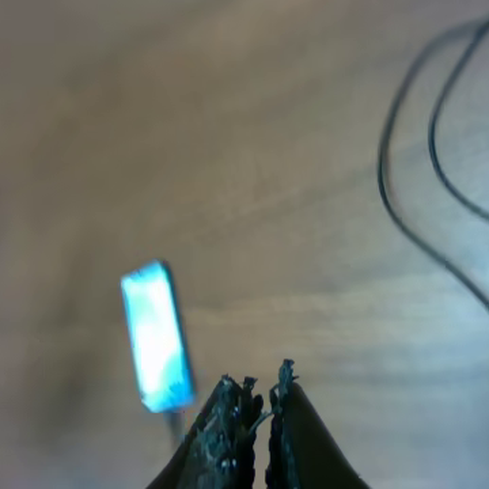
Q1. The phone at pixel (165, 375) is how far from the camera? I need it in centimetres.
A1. The phone at pixel (165, 375) sits about 50.0 centimetres away.

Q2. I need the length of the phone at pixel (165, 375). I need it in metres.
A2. I make the phone at pixel (165, 375) about 0.170 metres.

